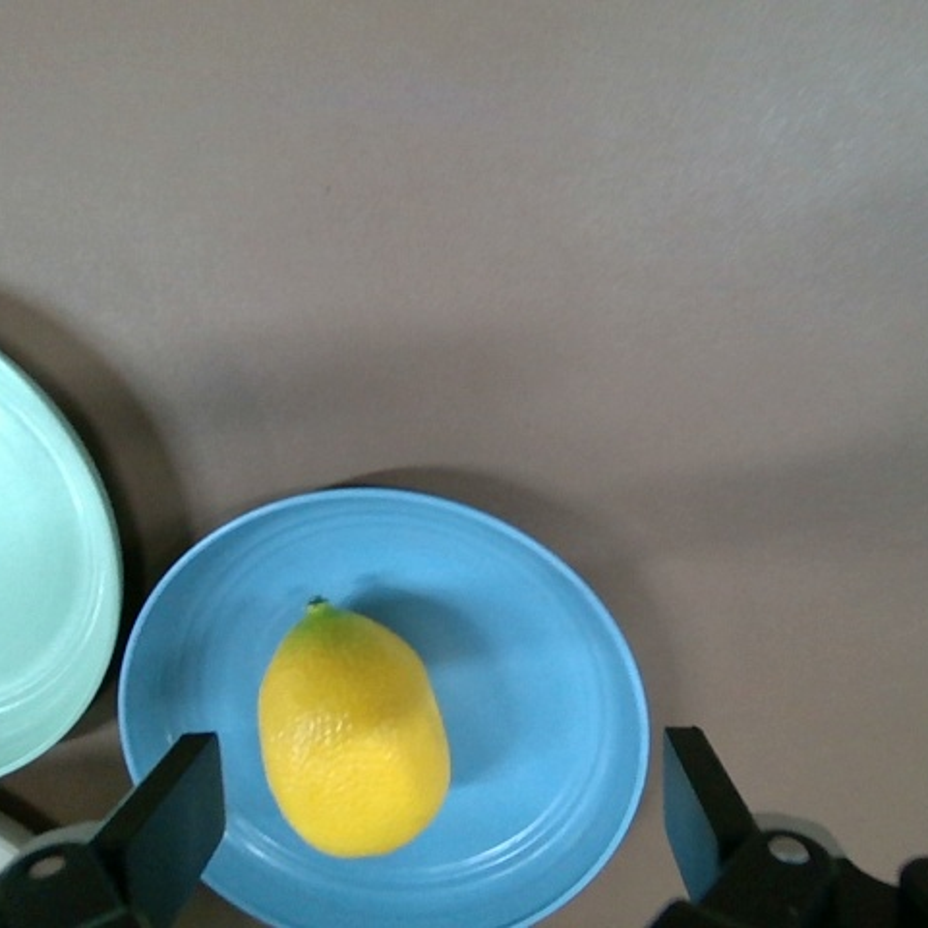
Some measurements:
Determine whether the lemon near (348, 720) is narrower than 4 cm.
No.
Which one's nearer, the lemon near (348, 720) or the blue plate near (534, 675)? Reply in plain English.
Checking the lemon near (348, 720) against the blue plate near (534, 675), the one with less depth is the lemon.
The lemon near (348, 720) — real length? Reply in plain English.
Lengthwise, the lemon near (348, 720) comes in at around 8.7 cm.
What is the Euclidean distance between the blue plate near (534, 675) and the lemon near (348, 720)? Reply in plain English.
The blue plate near (534, 675) and the lemon near (348, 720) sit about 7.6 cm from each other.
